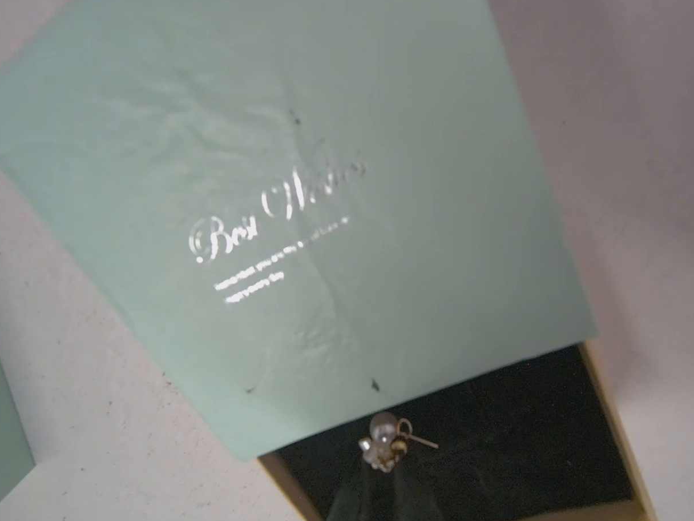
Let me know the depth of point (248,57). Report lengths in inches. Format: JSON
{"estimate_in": 2.5}
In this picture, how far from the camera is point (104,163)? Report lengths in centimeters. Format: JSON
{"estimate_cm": 7.3}
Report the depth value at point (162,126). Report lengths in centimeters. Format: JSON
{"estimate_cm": 6.9}
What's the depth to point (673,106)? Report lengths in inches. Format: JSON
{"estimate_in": 3.5}
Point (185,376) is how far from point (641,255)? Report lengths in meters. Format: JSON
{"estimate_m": 0.120}
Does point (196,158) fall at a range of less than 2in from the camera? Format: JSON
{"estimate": false}
